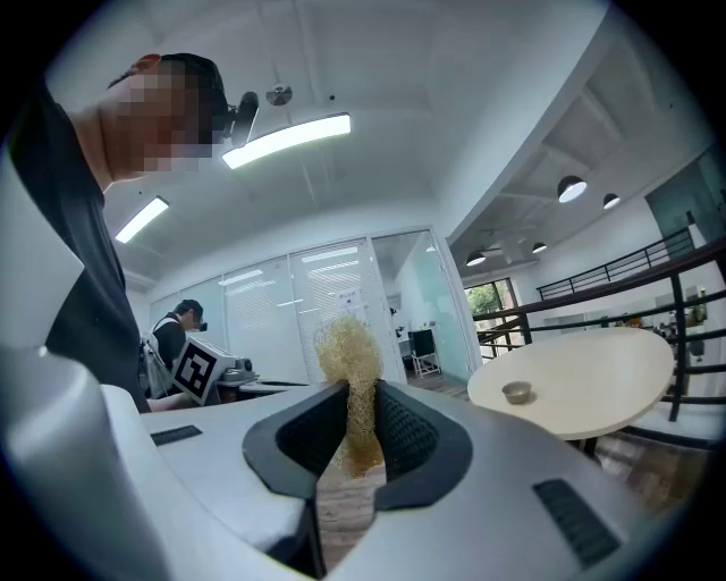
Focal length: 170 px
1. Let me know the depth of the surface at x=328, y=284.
~2.09 m.
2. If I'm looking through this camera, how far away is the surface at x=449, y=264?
~2.14 m.
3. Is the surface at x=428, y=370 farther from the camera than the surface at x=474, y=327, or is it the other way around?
The surface at x=428, y=370.
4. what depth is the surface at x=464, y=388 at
~2.05 m.
